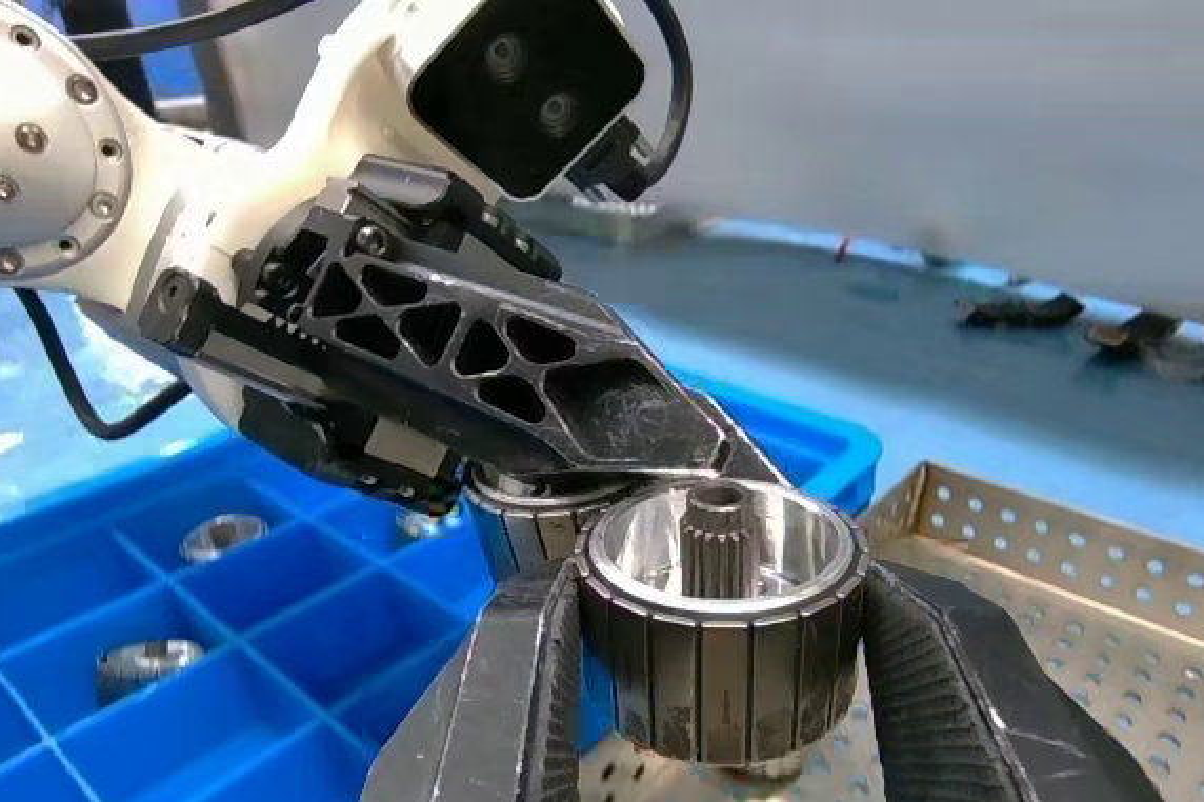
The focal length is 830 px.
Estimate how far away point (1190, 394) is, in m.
0.527
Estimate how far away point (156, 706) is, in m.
0.252
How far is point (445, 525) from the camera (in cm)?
32.9
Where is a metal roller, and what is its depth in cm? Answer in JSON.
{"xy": [731, 672], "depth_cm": 8.7}
